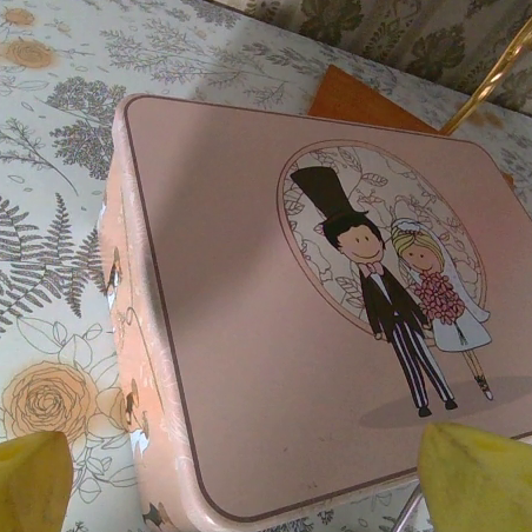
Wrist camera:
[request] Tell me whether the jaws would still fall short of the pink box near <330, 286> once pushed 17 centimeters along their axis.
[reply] No.
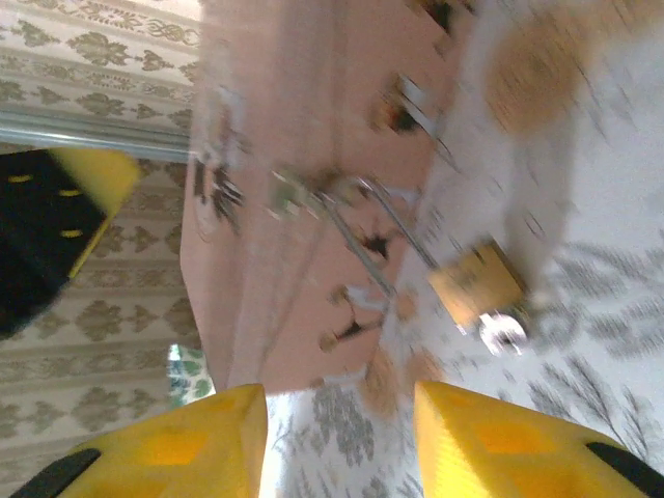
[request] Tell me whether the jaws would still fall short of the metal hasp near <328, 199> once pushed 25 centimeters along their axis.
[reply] No.
